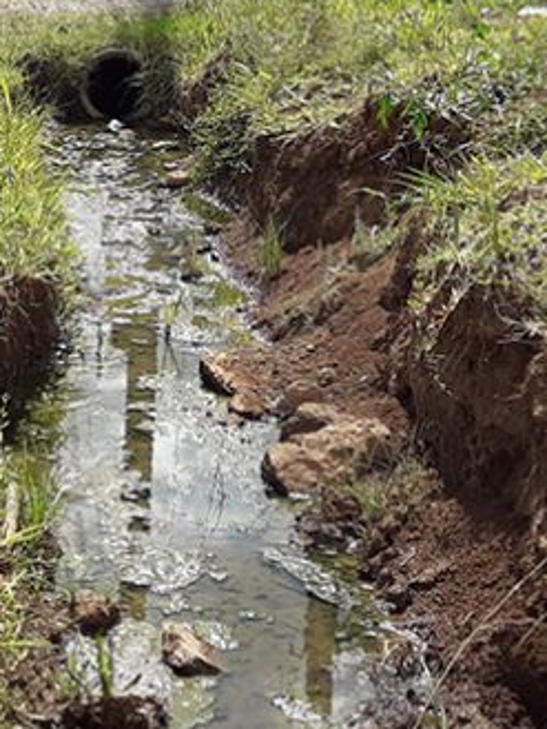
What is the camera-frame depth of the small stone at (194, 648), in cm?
326.0
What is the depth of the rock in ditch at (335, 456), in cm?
416.0
